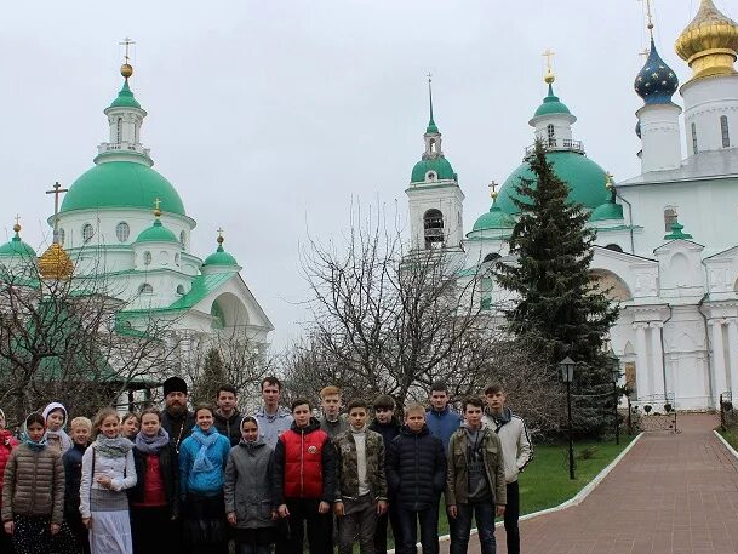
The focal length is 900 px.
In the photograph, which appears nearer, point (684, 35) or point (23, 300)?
point (23, 300)

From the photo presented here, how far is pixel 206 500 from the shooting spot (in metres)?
8.46

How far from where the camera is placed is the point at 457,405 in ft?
61.3

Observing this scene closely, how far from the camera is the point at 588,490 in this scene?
54.9ft

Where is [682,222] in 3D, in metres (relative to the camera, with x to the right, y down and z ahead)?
(19.81, -3.42, 58.09)

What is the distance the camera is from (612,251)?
175 feet

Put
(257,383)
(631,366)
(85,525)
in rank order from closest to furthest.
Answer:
1. (85,525)
2. (257,383)
3. (631,366)

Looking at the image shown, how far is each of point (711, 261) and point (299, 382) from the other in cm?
3866

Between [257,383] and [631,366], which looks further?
[631,366]

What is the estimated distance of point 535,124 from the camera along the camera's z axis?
66.8m

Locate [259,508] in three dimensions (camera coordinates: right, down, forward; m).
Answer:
(-1.02, 2.16, 8.36)

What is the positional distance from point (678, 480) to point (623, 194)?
4279 centimetres

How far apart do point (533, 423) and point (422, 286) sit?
31.0 ft

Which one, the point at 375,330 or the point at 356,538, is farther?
the point at 375,330

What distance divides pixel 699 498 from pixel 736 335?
1534 inches

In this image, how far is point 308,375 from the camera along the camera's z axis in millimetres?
19627

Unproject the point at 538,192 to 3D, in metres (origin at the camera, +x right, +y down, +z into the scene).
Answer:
(6.16, -3.08, 33.27)

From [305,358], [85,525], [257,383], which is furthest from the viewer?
[257,383]

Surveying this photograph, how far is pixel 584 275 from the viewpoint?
105 ft

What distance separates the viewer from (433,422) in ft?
29.4

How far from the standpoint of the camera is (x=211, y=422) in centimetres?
862

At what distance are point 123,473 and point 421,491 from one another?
9.00ft

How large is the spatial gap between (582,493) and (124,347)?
1071cm
